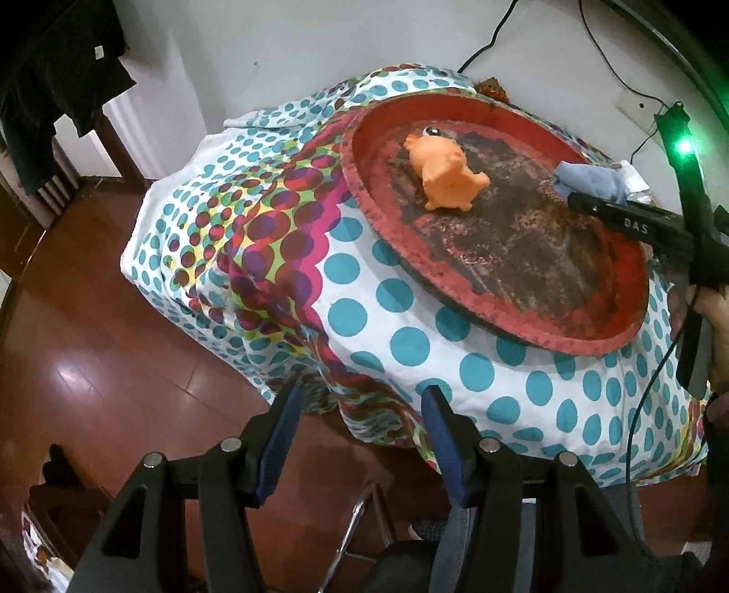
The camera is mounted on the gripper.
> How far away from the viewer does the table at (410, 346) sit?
Depth: 165 millimetres.
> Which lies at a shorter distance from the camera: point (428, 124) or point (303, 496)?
That's point (428, 124).
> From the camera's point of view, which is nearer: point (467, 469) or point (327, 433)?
The nearer one is point (467, 469).
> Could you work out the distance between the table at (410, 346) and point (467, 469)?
roughly 101 millimetres
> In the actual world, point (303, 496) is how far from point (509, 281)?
That's roughly 704 millimetres.
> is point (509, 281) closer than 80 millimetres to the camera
No.
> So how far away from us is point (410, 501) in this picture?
The camera is 609 millimetres from point (410, 501).
